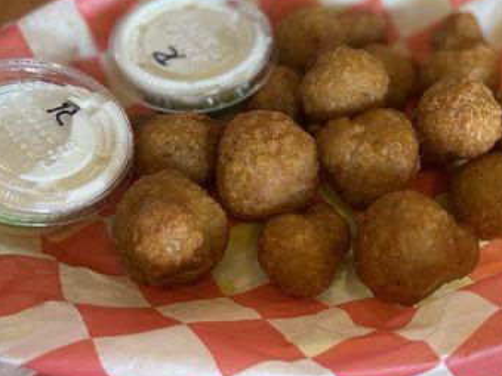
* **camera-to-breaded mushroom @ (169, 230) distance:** 361mm
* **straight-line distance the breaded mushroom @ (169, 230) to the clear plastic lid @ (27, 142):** 66mm
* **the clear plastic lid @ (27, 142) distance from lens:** 391mm
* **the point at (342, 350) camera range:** 351mm
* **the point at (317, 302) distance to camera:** 380mm
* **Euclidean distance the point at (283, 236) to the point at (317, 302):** 26mm
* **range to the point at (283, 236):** 375mm
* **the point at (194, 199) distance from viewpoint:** 379mm
